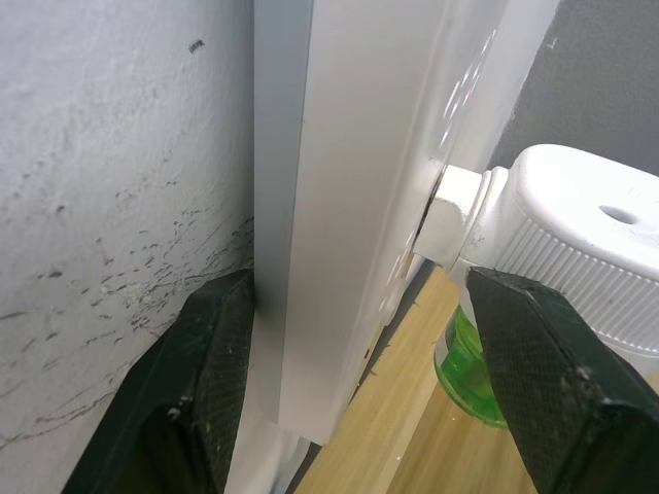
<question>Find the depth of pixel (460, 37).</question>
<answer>0.063 m</answer>
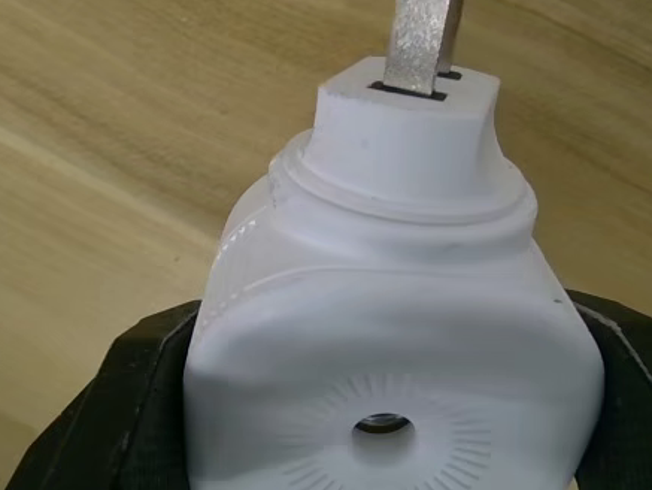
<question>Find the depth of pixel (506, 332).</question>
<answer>0.068 m</answer>
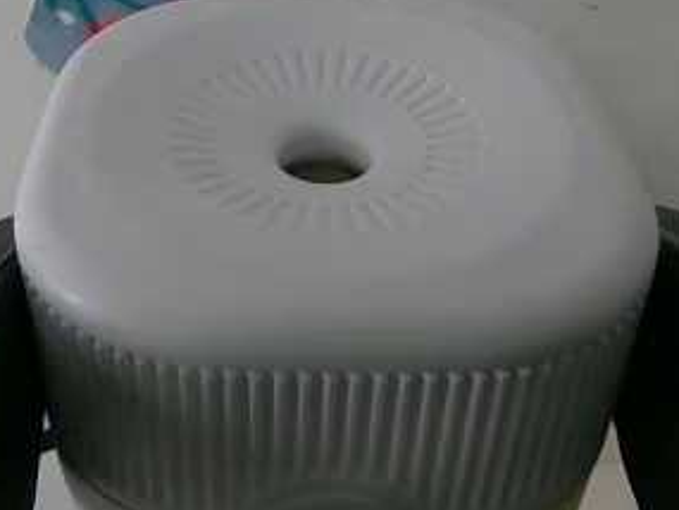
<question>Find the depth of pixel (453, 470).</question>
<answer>0.078 m</answer>
